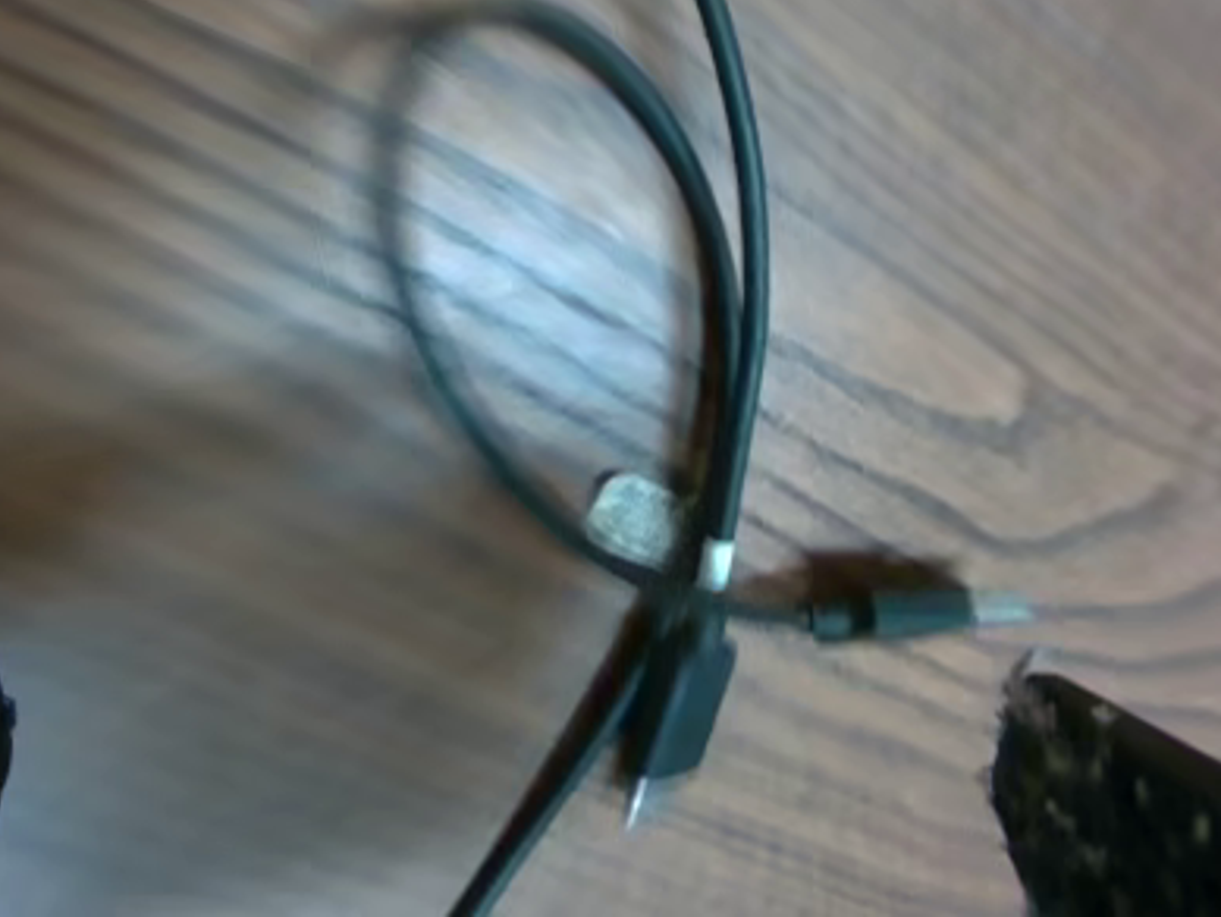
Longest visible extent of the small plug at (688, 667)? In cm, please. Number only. 3.1
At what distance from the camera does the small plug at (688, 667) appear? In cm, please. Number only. 14.1
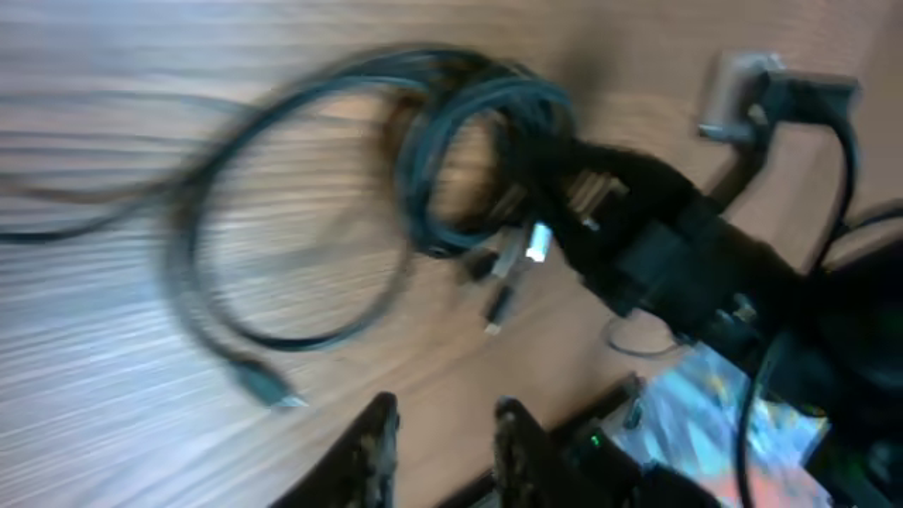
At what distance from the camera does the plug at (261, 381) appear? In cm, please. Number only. 22.7
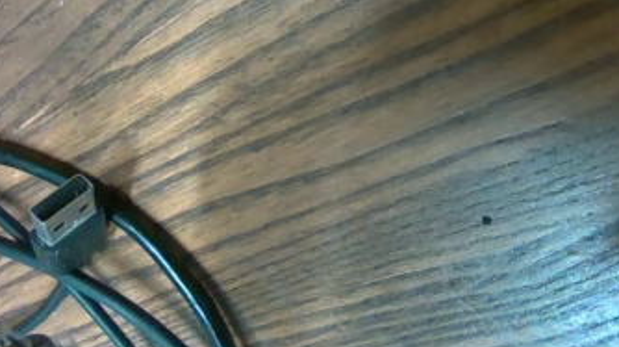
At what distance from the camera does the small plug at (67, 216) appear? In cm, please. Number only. 13.9
